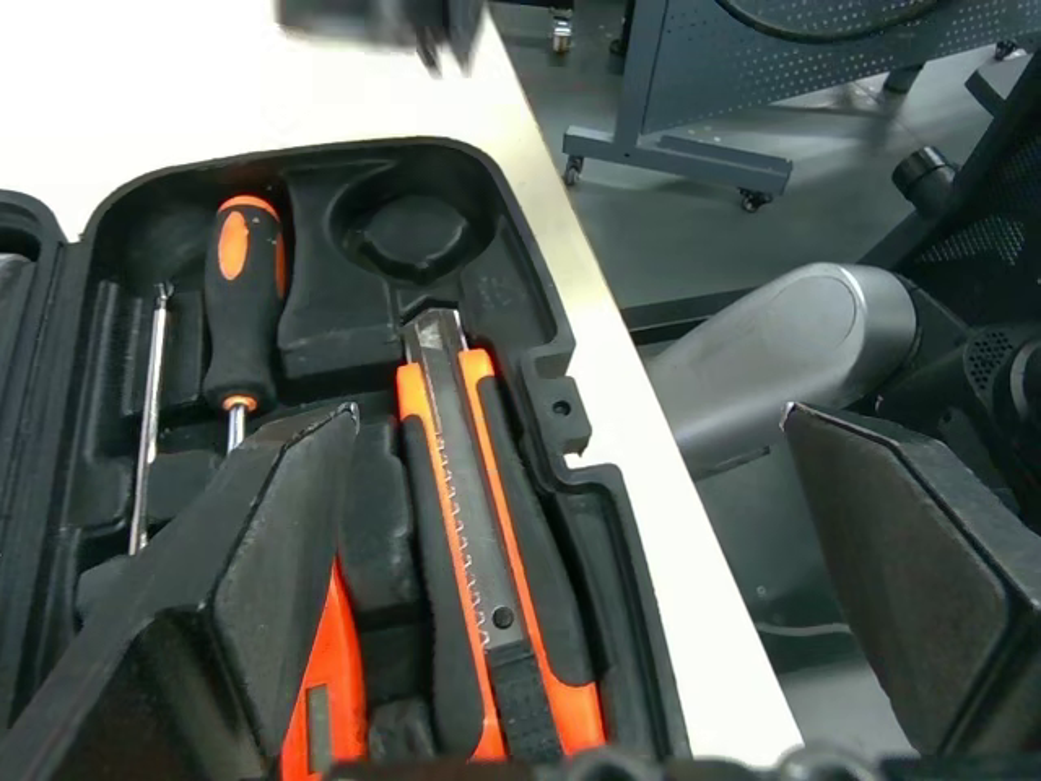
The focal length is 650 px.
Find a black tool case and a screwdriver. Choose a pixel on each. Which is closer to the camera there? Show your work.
Black tool case: at (399, 228), depth ≈ 22.2 cm
Screwdriver: at (244, 285), depth ≈ 20.0 cm
Comparison: 20.0 < 22.2
Answer: screwdriver
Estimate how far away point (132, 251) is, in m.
0.211
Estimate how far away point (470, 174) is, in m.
0.228
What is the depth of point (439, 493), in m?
0.166
